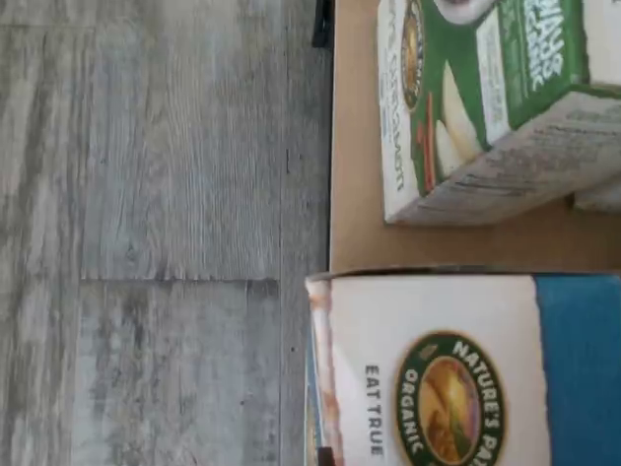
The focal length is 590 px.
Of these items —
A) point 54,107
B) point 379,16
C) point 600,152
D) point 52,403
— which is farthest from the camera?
point 54,107

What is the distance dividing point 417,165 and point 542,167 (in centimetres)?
6.6

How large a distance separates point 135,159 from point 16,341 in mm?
142

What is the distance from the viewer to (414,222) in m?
0.319

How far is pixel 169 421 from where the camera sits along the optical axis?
1.273ft

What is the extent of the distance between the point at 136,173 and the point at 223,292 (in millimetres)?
101

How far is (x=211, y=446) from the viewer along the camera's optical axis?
38.7 centimetres

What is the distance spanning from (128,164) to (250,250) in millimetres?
103

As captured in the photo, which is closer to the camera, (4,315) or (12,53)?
(4,315)

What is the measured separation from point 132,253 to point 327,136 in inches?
6.22

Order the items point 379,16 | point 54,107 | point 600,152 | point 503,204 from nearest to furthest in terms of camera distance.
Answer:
point 600,152
point 503,204
point 379,16
point 54,107

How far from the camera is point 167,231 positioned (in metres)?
0.408

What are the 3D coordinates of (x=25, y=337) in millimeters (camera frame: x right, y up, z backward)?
(-186, -68, -392)

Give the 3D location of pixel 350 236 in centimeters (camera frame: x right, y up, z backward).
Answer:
(2.3, -0.2, -33.4)

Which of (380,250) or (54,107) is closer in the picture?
(380,250)

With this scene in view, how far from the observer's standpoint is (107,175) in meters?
0.411

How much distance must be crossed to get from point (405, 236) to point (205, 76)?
7.69 inches

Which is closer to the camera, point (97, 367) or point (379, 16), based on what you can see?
point (379, 16)

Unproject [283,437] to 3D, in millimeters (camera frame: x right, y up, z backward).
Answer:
(-18, -135, -391)

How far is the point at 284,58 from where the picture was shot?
433 millimetres

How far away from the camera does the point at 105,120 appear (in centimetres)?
41.8

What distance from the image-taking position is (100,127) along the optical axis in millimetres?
417

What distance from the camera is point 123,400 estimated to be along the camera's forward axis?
388 millimetres
